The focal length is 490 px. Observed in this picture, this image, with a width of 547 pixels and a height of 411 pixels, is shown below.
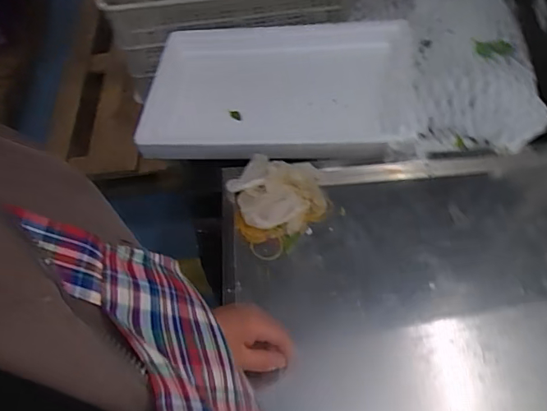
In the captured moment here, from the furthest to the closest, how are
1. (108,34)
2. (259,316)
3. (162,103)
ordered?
(108,34) → (162,103) → (259,316)

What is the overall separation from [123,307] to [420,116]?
63.5cm

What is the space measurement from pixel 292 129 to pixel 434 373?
45.2 centimetres

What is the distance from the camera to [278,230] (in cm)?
69.3

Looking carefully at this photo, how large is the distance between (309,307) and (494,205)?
1.020ft

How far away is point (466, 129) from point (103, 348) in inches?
27.33

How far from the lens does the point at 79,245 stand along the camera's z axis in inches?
10.53

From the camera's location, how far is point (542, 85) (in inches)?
32.72

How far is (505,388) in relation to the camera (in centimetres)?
57.5

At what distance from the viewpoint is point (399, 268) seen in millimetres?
659

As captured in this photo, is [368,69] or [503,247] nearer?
[503,247]

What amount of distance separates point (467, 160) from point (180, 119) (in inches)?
18.33

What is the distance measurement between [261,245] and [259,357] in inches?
6.94

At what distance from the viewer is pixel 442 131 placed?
2.594ft

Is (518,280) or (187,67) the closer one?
(518,280)

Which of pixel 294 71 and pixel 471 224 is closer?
pixel 471 224

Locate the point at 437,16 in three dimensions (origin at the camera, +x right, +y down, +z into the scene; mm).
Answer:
(297, -343, 897)

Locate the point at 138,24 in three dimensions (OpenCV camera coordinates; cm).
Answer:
(-30.1, -40.4, 110.3)

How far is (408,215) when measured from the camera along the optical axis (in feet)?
2.285

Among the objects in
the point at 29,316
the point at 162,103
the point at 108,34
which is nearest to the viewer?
the point at 29,316

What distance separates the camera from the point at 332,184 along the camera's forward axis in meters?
0.762

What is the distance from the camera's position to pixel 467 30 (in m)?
0.868

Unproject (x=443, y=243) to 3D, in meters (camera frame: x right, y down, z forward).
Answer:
(0.231, 0.052, 0.672)
